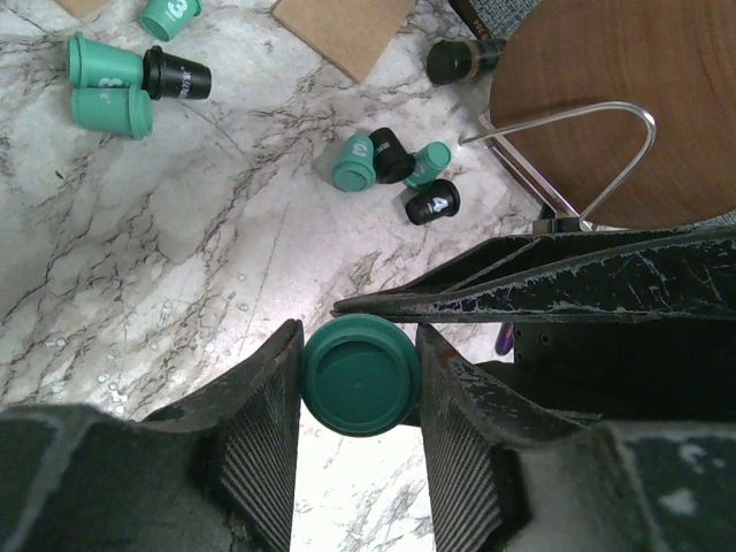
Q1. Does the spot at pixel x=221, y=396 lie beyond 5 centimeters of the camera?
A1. yes

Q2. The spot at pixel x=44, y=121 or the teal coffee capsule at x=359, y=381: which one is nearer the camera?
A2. the teal coffee capsule at x=359, y=381

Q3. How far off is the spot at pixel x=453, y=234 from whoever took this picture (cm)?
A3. approximately 43.2 centimeters

